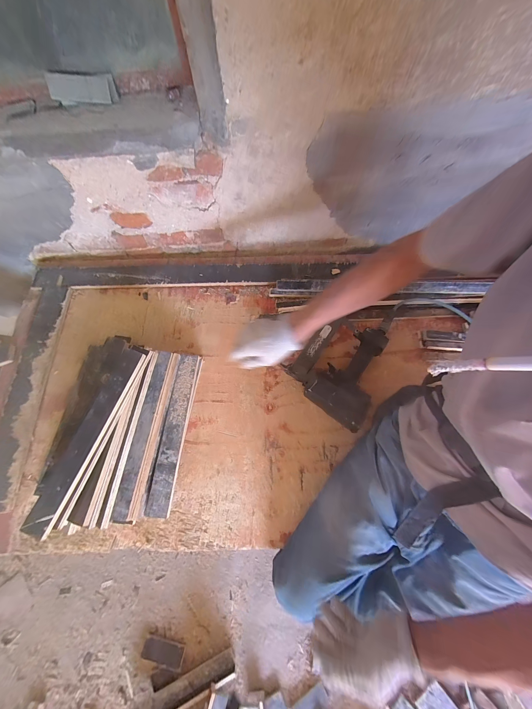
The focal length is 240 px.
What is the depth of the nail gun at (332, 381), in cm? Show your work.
Edge pixels: (341, 320), (341, 424)
True span ≈ 27.6 cm
Apparent span = 424 - 320 = 104 px
Depth = focal length * true span / apparent span = 240 * 27.6 / 104 = 63.7 cm
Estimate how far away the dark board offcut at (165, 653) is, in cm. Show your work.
Edge pixels: (143, 646), (183, 659)
True span ≈ 16.7 cm
Apparent span = sqrt((183 - 143)^2 + (659 - 646)^2) = 42 px
Depth = focal length * true span / apparent span = 240 * 16.7 / 42 = 95.4 cm
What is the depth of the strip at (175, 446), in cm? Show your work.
Edge pixels: (190, 355), (154, 518)
True span ≈ 40.4 cm
Apparent span = sqrt((190 - 154)^2 + (518 - 355)^2) = 167 px
Depth = focal length * true span / apparent span = 240 * 40.4 / 167 = 58.1 cm
